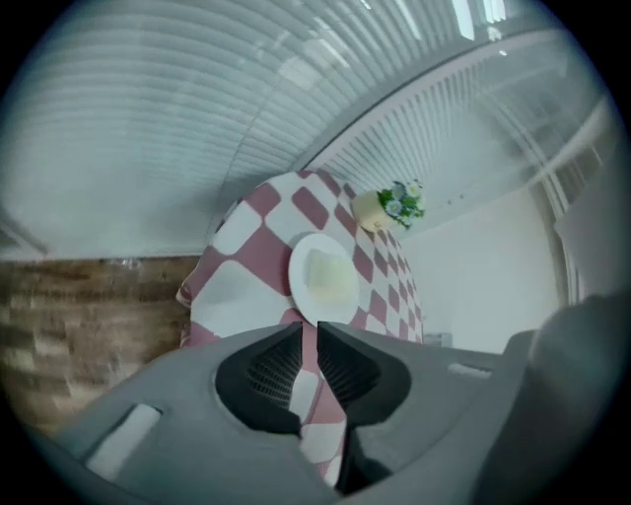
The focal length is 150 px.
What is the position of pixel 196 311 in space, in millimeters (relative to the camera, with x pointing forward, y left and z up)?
(109, 107, -54)

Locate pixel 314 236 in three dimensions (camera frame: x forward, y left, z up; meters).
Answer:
(0.242, 0.001, 0.027)

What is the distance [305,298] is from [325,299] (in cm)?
3.9

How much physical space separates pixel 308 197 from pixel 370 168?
1.011 ft

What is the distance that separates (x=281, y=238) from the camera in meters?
0.20

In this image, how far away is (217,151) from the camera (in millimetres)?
255

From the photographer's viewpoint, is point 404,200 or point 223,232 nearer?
point 223,232

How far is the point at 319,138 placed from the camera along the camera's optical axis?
29.5cm

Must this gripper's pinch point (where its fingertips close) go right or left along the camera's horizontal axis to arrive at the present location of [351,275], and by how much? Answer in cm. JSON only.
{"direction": "right", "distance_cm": 6.4}

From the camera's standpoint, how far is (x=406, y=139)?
1.060 feet

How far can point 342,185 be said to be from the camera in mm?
408

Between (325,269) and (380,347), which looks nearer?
(380,347)

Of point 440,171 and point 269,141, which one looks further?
point 440,171

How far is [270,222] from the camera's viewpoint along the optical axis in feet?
0.65

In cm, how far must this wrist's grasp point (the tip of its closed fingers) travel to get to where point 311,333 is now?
8.9

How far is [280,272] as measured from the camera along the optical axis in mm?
184

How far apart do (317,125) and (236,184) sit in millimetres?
267

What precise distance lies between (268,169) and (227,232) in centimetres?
28.6

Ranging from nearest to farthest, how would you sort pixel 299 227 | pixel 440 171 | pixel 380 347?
pixel 380 347 < pixel 299 227 < pixel 440 171

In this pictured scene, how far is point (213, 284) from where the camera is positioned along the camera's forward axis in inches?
5.02

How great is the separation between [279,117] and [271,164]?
4.99 inches

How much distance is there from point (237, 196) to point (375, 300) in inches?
19.13

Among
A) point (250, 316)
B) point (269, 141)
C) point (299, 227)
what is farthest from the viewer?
point (269, 141)

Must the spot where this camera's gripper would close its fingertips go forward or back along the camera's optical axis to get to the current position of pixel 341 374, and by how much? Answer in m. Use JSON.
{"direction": "back", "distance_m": 0.035}

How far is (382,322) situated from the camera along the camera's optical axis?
0.31m

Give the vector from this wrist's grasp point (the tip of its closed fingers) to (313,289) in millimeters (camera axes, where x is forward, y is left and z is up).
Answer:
(100, 11, 0)

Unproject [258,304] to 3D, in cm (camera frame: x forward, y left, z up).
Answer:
(15.2, 6.1, -5.7)
